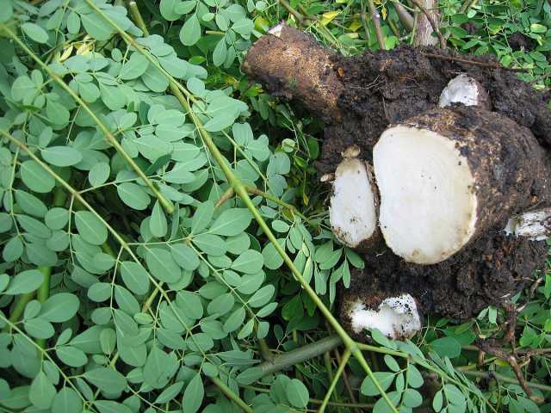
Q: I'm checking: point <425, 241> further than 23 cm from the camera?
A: yes
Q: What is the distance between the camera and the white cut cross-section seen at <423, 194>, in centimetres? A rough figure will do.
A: ~57 cm
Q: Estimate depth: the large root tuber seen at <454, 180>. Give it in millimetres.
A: ~561 mm
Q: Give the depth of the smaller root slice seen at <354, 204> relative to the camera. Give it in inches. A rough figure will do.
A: ~24 in
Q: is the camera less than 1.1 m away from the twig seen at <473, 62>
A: yes
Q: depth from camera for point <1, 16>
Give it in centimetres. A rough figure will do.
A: ~54 cm
